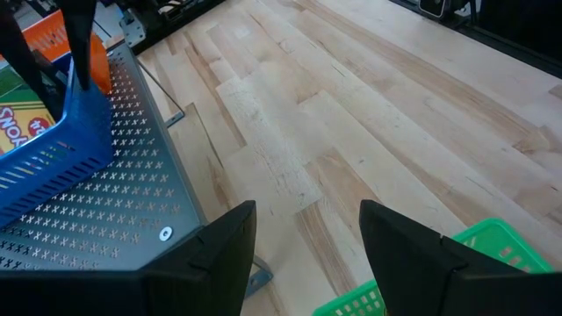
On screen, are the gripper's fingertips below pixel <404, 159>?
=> Yes.
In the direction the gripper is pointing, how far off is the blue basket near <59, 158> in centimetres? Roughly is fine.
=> 10cm.
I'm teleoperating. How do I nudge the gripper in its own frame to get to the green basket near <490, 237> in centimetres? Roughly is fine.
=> Right: 14cm, down: 7cm, forward: 8cm.
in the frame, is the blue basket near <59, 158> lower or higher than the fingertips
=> Higher.
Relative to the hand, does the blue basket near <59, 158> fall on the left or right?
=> Left.
